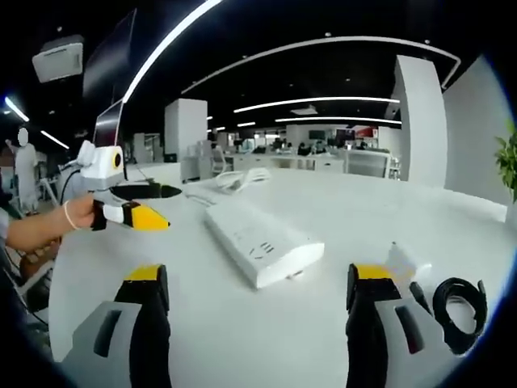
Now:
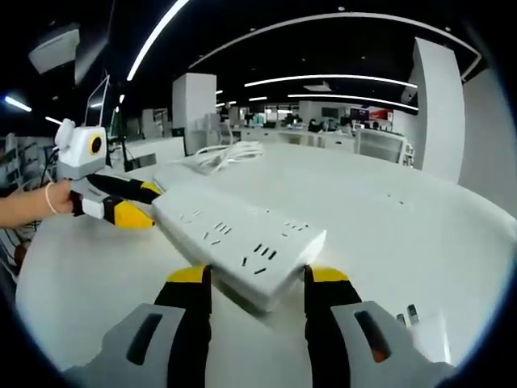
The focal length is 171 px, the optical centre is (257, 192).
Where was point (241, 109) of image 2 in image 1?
[230, 135]
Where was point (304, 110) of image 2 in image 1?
[291, 134]
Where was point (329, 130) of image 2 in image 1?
[317, 152]
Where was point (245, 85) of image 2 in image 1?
[234, 111]
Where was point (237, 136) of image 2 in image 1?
[230, 162]
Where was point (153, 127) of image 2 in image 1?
[143, 152]
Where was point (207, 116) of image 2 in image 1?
[199, 142]
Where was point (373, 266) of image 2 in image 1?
[369, 238]
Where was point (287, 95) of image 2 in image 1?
[275, 120]
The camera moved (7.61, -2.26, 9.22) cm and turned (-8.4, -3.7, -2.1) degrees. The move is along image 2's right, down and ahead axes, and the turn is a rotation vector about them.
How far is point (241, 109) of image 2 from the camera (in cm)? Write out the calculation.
Match in image 1: (230, 135)
Lens distortion: too large to triangulate
Estimated depth ≈ 514.2 cm
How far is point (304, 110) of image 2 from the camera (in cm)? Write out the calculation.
Match in image 1: (291, 134)
Lens distortion: too large to triangulate
Estimated depth ≈ 483.3 cm
